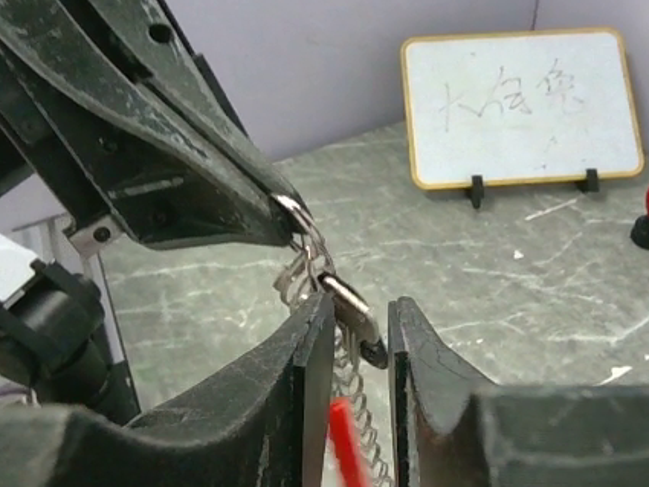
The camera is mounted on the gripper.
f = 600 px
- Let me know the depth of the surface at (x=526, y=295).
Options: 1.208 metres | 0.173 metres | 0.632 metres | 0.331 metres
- 0.632 metres
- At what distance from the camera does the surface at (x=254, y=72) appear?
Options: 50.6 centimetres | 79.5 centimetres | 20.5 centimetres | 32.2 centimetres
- 79.5 centimetres
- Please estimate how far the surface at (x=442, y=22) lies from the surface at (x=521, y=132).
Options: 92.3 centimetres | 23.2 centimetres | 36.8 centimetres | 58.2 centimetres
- 23.2 centimetres
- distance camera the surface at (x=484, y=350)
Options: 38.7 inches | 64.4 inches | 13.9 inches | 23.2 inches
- 23.2 inches
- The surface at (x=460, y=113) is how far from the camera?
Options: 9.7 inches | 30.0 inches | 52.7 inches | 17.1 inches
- 30.0 inches
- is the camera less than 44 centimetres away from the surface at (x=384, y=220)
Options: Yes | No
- No
